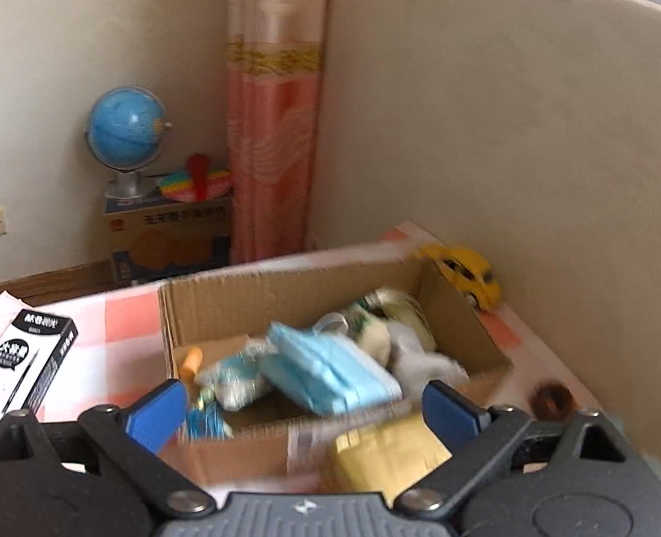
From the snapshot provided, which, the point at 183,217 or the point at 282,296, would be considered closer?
the point at 282,296

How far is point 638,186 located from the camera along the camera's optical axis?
0.26 m

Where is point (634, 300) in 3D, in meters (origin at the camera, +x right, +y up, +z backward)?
(0.275, -0.023, -0.279)

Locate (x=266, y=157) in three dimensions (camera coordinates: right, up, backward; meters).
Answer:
(-0.124, 0.222, -0.759)

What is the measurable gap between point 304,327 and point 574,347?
0.27 metres

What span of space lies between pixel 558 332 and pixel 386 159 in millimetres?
369

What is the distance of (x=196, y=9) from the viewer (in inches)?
33.70

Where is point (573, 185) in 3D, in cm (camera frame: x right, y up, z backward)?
(23.6, 8.3, -32.5)

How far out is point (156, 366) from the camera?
293 mm

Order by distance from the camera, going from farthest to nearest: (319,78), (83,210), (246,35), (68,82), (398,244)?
(83,210) > (68,82) > (319,78) > (246,35) > (398,244)

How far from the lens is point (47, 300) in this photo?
102.9 centimetres

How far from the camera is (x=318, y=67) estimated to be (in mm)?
719

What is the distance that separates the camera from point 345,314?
12.00 inches

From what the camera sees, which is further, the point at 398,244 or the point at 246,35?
the point at 246,35

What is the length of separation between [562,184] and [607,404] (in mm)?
222

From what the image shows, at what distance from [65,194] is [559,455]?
1235mm

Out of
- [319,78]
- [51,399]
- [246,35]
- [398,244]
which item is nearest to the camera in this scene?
[51,399]

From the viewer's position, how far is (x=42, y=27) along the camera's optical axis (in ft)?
2.21

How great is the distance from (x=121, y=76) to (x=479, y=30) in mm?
909

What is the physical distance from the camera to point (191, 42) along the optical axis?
2.967ft

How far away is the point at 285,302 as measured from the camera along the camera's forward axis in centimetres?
31.5

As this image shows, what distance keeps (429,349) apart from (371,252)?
17.2 cm
